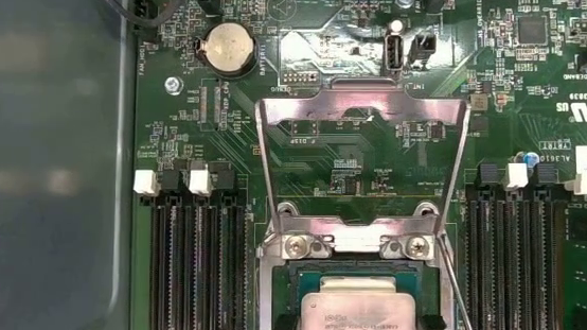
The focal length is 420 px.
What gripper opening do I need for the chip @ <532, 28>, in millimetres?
Probably around 12 mm.
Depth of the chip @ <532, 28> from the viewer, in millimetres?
170 mm.
